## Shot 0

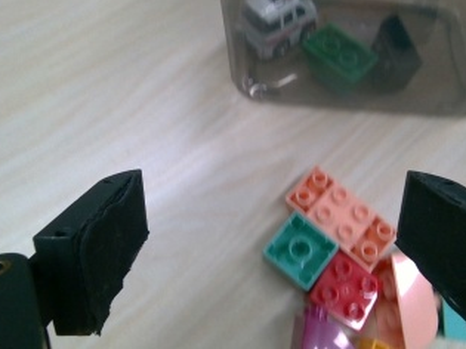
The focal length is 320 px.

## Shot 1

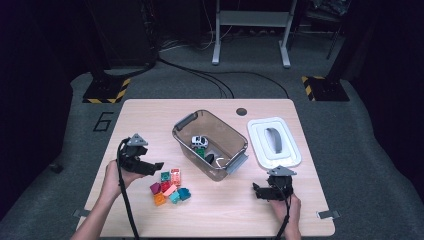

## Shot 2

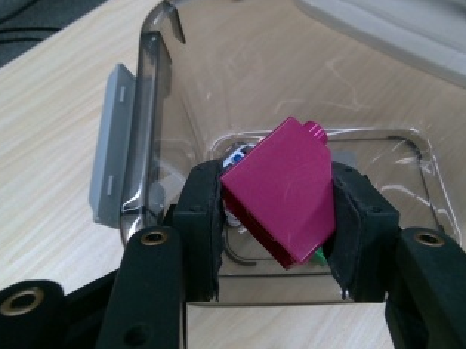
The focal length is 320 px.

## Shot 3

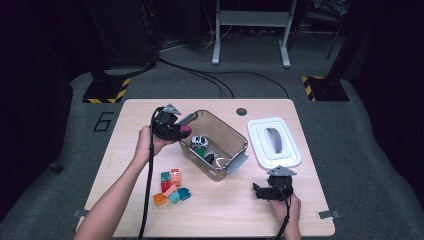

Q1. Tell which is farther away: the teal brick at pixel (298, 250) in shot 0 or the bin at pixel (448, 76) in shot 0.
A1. Farther: the bin

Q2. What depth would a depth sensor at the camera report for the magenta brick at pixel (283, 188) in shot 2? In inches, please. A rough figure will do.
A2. The depth is 4 inches.

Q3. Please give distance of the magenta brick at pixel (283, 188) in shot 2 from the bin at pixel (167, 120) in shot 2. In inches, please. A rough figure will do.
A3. Approximately 4 inches.

